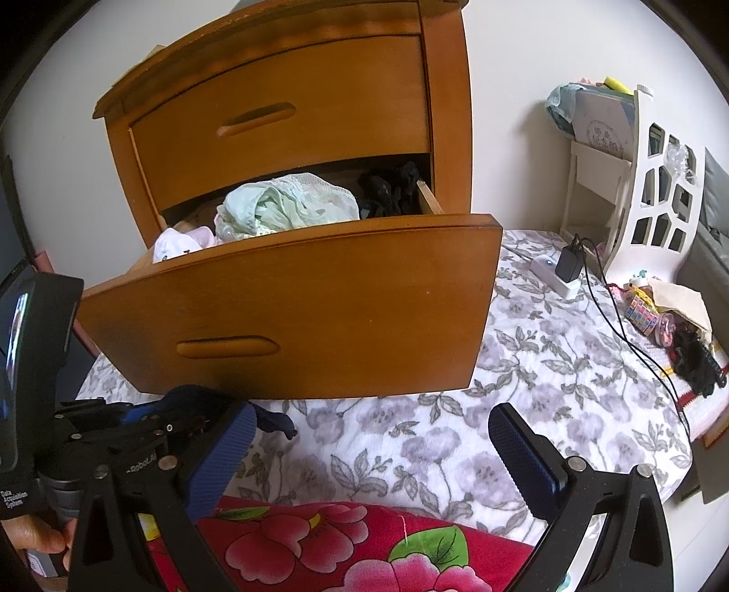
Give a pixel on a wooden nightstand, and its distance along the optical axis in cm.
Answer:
(282, 100), 22.7 cm

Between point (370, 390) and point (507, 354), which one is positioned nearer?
point (370, 390)

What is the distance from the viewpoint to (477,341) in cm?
18.8

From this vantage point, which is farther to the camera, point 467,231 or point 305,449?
point 305,449

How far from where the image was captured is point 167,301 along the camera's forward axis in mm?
162

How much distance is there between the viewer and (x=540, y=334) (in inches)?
16.22

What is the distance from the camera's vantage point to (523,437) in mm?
80

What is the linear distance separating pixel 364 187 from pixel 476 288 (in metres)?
0.259

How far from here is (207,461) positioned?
7.1 centimetres

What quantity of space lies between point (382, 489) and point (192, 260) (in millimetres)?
295

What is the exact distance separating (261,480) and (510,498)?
30.5 cm

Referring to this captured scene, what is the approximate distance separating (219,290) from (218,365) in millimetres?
85

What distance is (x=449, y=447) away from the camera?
307 mm

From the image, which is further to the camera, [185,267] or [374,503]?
[374,503]

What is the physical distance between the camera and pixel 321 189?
0.871ft

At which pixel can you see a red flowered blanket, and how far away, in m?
[341, 546], 0.111 m

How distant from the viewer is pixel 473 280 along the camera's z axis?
15.3 cm

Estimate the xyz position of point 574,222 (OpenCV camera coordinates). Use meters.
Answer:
(0.648, -0.311, 0.666)

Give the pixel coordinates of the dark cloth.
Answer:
(273, 421)

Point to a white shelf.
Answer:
[638, 191]

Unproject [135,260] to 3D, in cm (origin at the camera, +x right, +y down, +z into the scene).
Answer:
(-90.4, -23.3, 78.1)

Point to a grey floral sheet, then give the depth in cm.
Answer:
[455, 432], 32.0 cm

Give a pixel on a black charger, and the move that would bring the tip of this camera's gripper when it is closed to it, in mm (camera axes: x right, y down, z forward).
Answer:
(569, 266), offset (389, -142, 306)
